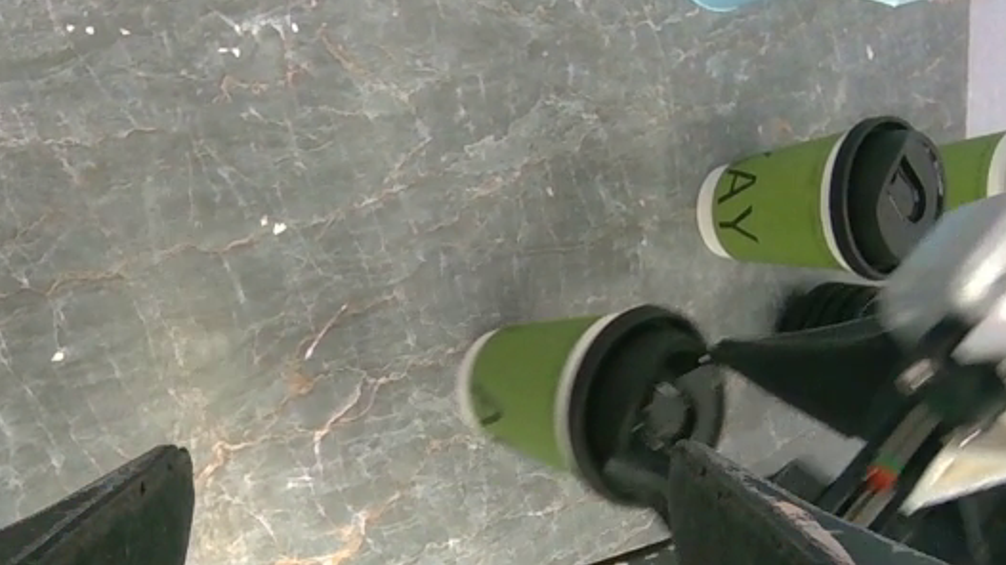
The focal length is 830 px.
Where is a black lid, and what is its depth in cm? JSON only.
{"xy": [886, 167], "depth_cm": 42.6}
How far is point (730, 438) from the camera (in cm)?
56.8
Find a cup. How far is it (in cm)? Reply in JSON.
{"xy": [825, 205], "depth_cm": 44.3}
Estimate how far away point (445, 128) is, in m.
0.425
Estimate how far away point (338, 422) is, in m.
0.407
